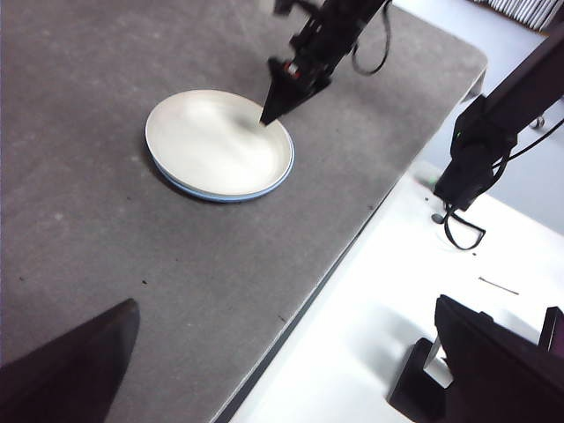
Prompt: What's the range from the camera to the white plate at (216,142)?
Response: 59.0 cm

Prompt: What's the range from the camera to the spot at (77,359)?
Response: 9.2 cm

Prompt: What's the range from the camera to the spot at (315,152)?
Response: 63.2 cm

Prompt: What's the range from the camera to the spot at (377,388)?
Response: 42.5 cm

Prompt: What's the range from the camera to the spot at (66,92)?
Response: 60.5 cm

